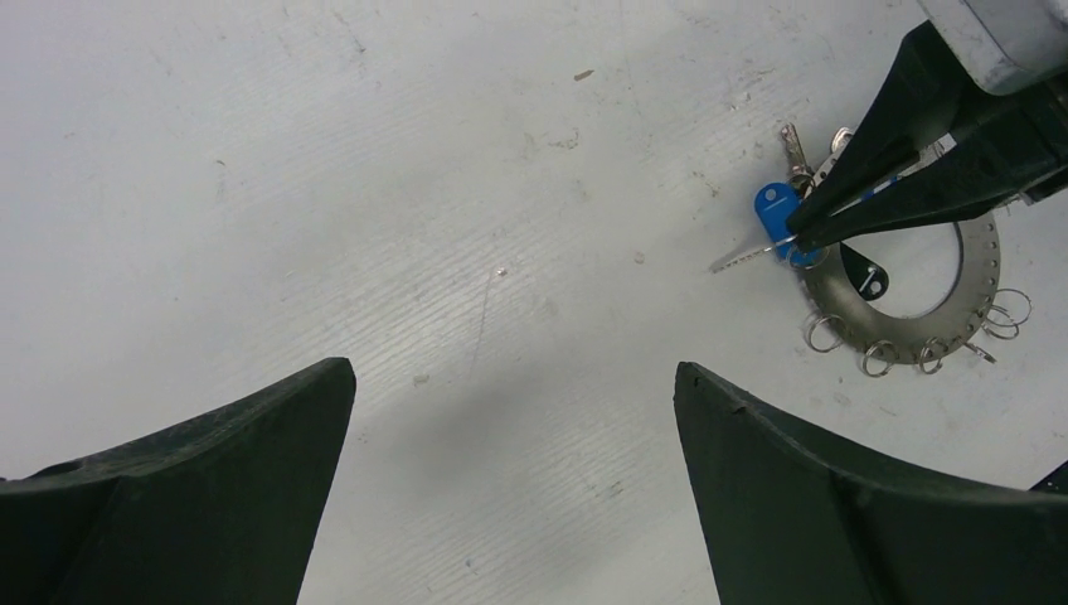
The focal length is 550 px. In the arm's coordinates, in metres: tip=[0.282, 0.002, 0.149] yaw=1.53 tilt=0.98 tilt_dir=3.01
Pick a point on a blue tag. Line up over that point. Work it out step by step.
Blue tag: pixel (776, 202)
Going straight down, the gripper lands at: (489, 365)
Error right in the picture ≈ 0.157 m
Error up in the picture ≈ 0.090 m
Picture right, in the arm's axes = (cos(yaw), sin(yaw)) = (cos(1.53), sin(1.53)) = (0.041, 0.999)
Picture up, in the arm's axes = (-sin(yaw), cos(yaw)) = (-0.999, 0.041)
Move = error right * picture right + error up * picture up = 0.157 * (0.041, 0.999) + 0.090 * (-0.999, 0.041) = (-0.083, 0.161) m
Goal = tip + move = (0.282, 0.002) + (-0.083, 0.161) = (0.199, 0.163) m
Distance to move = sqrt((-0.083)^2 + 0.161^2) = 0.181 m
Lined up to begin with (within 0.02 m)? 0.181 >= 0.02, so no
